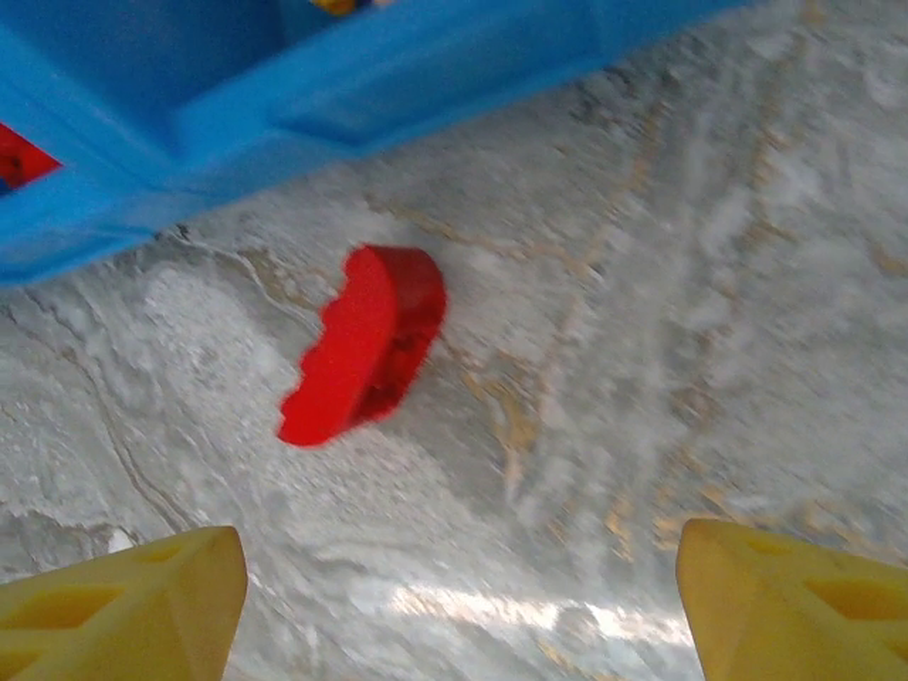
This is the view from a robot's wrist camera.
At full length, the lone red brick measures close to 61 millimeters.
